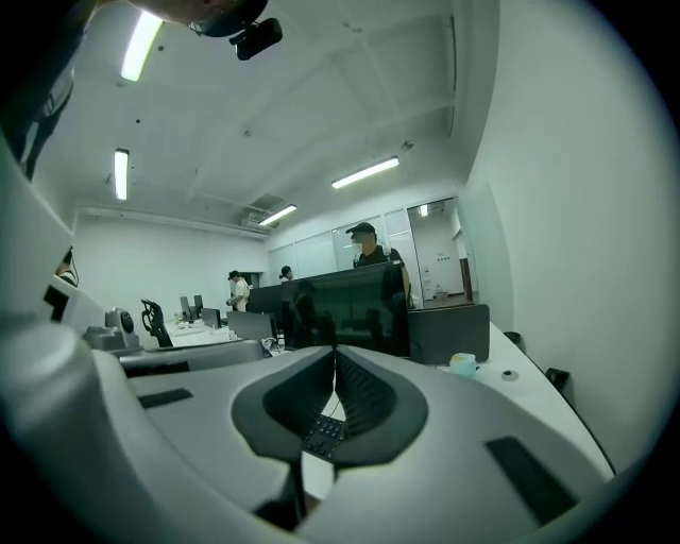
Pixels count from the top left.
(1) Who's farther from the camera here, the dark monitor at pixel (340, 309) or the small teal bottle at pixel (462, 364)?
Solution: The dark monitor
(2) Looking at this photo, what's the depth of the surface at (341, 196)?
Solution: About 3.21 m
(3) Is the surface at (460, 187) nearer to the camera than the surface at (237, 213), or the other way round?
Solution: The surface at (460, 187)
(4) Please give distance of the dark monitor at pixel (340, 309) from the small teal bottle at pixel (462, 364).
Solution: About 0.46 m
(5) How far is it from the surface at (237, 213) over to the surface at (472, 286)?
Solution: About 5.56 m
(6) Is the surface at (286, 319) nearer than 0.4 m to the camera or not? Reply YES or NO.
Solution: NO
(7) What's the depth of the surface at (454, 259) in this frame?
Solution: About 2.60 m
